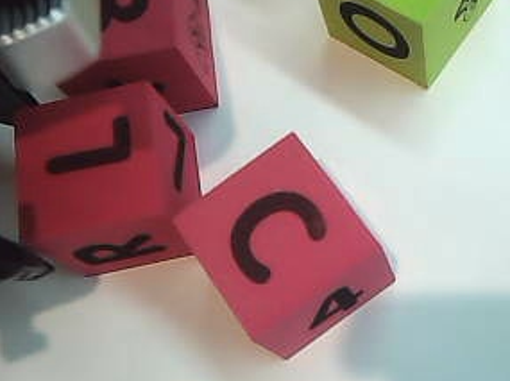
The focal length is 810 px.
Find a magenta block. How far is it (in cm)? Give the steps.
Position in the image: (287, 251)
Opposite edges: (233, 174), (337, 321)
Span in the image = √((337 − 233)² + (321 − 174)²) = 180 px
Actual span ≈ 6.3 cm
Distance = focal length × actual span ÷ span in the image = 810 × 6.3 ÷ 180 = 28.4 cm
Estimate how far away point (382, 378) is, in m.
0.291
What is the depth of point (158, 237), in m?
0.293
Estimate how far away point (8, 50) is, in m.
0.191
